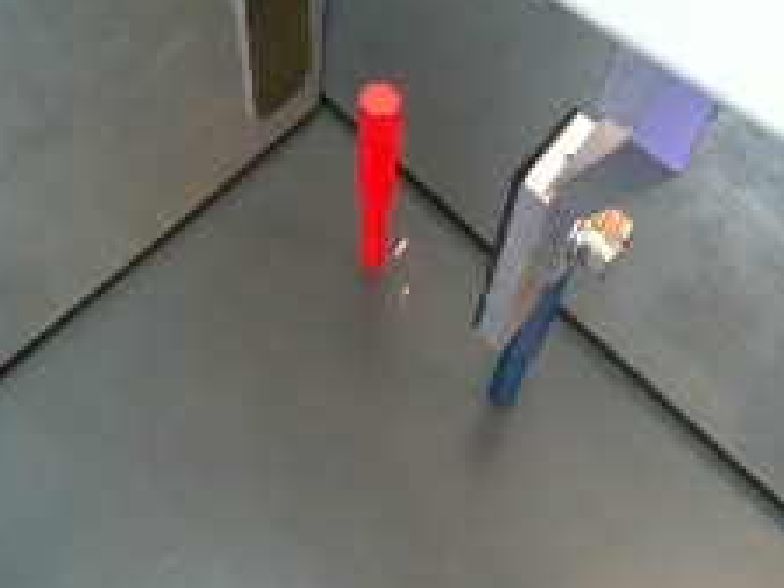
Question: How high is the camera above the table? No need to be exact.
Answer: 29 cm

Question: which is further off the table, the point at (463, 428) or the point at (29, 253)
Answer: The point at (29, 253)

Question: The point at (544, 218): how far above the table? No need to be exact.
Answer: 21 cm

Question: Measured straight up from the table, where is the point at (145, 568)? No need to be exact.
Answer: 0 cm

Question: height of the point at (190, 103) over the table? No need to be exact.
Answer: 4 cm

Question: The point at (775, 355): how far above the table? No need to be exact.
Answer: 4 cm

